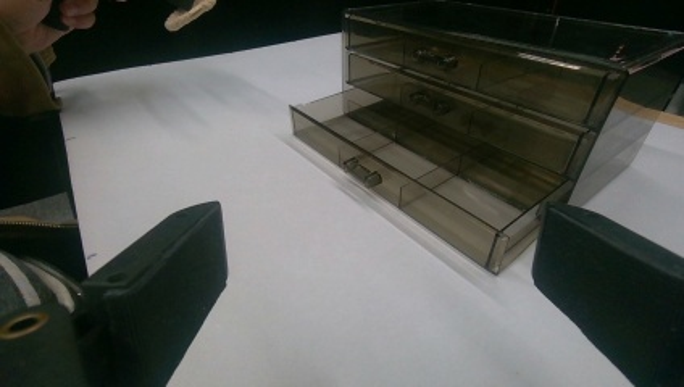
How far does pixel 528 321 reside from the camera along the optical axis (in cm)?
17.6

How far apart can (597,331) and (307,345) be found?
0.12 metres

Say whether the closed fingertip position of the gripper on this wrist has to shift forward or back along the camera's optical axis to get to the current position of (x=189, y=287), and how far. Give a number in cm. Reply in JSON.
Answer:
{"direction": "back", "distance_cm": 4.0}

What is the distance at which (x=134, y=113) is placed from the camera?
0.39 metres

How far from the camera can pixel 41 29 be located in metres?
0.36

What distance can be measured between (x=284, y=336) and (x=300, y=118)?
0.649 feet

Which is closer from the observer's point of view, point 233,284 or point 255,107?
point 233,284

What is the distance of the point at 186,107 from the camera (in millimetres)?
402

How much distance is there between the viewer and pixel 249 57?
0.58 metres

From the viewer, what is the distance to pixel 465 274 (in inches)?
7.93

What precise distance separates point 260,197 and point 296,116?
9.4 cm

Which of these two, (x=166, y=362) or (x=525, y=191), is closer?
(x=166, y=362)

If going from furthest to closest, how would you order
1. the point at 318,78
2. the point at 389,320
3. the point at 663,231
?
the point at 318,78, the point at 663,231, the point at 389,320

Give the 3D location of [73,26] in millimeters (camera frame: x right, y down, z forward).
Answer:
(-281, -175, 366)

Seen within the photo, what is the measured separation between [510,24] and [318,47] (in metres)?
0.38

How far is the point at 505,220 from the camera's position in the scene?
23.6cm

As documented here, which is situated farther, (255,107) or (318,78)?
(318,78)

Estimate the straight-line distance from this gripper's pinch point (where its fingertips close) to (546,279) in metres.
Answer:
0.05

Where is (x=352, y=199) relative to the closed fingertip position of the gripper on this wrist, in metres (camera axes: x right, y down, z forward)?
(-0.001, -0.002, 0.148)

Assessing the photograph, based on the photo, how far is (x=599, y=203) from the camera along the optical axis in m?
0.26

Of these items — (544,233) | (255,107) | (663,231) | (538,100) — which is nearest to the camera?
(544,233)

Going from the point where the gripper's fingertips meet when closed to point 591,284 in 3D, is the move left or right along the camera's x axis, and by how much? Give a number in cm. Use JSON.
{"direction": "right", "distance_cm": 4.5}

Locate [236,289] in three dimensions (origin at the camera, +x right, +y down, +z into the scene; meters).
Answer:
(-0.058, 0.053, 0.193)

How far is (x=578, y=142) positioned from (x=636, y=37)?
0.411 ft

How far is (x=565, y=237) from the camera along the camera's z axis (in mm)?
81

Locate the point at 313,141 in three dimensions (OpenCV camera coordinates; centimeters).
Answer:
(-2.5, -4.6, 31.2)

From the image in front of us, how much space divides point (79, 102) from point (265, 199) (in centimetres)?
31.4
